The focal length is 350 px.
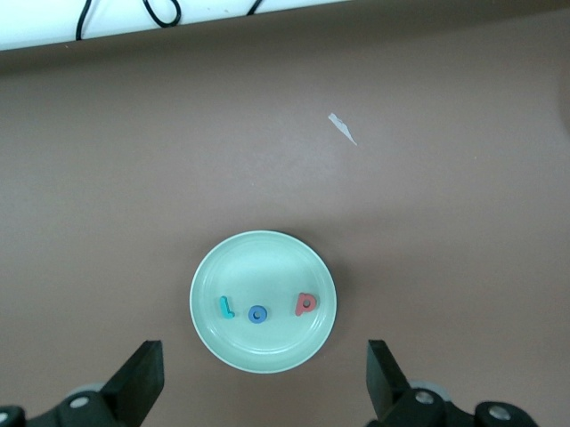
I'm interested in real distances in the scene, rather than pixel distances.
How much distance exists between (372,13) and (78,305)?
57.7cm

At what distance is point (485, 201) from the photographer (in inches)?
18.39

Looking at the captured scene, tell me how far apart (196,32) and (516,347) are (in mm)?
621

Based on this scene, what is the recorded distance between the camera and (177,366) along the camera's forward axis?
1.645ft

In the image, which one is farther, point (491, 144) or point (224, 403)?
point (224, 403)

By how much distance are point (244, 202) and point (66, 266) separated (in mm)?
275

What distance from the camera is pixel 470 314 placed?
481 millimetres

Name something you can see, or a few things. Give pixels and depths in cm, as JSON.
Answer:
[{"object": "green plate", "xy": [262, 262], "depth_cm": 47.9}]

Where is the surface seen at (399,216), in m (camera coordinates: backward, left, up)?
(-0.472, -0.153, 0.001)

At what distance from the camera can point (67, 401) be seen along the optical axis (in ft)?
0.34

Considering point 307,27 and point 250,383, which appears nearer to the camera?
point 307,27

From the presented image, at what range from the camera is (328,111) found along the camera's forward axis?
0.46 m

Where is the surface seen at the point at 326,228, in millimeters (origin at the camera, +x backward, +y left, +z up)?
(-477, -53, -15)

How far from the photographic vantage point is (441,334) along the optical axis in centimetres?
48.5

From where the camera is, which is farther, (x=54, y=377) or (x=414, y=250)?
(x=54, y=377)

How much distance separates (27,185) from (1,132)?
8.1 cm

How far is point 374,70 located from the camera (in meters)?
0.46

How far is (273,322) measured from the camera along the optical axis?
486 mm
